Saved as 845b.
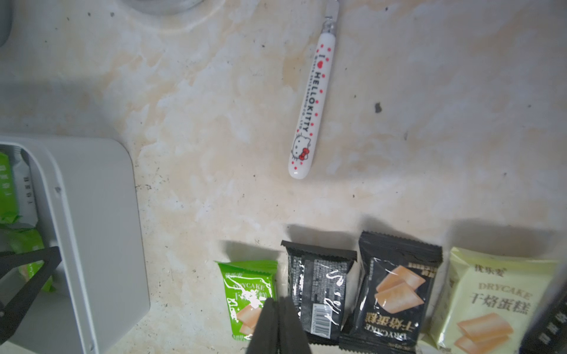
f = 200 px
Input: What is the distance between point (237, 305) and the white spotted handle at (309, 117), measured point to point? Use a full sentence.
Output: The actual distance between point (237, 305) and the white spotted handle at (309, 117) is close to 15.1 centimetres.
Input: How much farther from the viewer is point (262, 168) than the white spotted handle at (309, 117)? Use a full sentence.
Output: Along the depth axis, point (262, 168) lies beyond the white spotted handle at (309, 117) by 2.7 centimetres.
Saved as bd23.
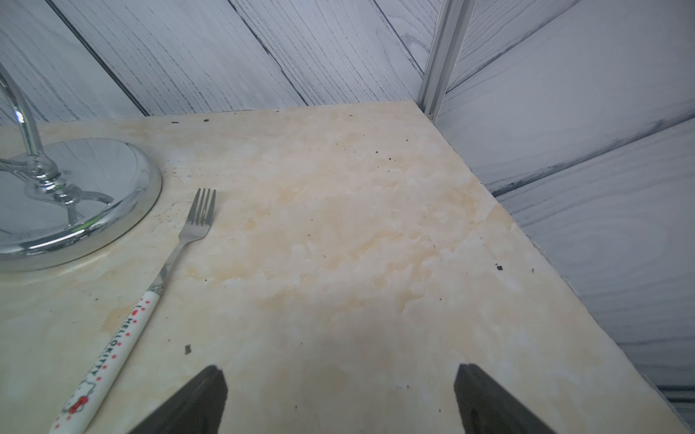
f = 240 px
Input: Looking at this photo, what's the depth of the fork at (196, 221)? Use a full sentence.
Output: The range from the camera to the fork at (196, 221) is 21.5 centimetres.
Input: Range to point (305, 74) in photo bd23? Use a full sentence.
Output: Point (305, 74) in photo bd23 has a depth from the camera of 36.7 centimetres.
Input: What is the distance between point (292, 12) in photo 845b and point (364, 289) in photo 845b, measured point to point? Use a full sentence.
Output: A string stretched from point (292, 12) in photo 845b to point (364, 289) in photo 845b would measure 17.6 centimetres.
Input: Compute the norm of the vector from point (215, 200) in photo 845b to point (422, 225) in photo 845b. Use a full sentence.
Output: The straight-line distance between point (215, 200) in photo 845b and point (422, 225) in photo 845b is 15.4 centimetres.
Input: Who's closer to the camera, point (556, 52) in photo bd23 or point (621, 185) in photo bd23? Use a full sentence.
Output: In the depth comparison of point (556, 52) in photo bd23 and point (621, 185) in photo bd23, the closer one is point (621, 185) in photo bd23.
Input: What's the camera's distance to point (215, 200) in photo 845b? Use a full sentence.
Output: From where the picture was taken, point (215, 200) in photo 845b is about 16.8 centimetres away.
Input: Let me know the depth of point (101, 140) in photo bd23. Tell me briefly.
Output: Point (101, 140) in photo bd23 sits 24.6 centimetres from the camera.
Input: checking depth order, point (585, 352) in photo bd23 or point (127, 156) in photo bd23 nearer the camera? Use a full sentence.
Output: Between point (585, 352) in photo bd23 and point (127, 156) in photo bd23, the lens is nearest to point (585, 352) in photo bd23.
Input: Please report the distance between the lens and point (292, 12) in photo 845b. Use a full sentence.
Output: The image puts point (292, 12) in photo 845b at a depth of 12.5 centimetres.
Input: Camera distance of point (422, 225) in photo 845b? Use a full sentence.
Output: The range from the camera to point (422, 225) in photo 845b is 13.4 centimetres.
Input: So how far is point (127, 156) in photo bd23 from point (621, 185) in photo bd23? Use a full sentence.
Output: The distance of point (127, 156) in photo bd23 from point (621, 185) in photo bd23 is about 44.9 centimetres.
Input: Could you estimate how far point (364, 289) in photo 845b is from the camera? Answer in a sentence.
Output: The camera's distance to point (364, 289) in photo 845b comes out to 13.7 centimetres.
